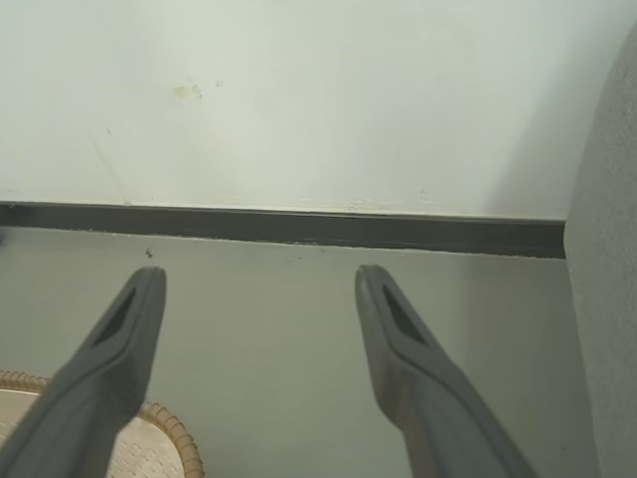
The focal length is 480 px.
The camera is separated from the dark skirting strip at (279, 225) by 59.0cm.
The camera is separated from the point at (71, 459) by 6.6cm.
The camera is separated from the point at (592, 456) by 36.8cm.
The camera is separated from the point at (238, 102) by 49.8cm.
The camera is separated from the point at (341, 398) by 43.7cm.
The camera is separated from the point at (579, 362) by 42.8cm.
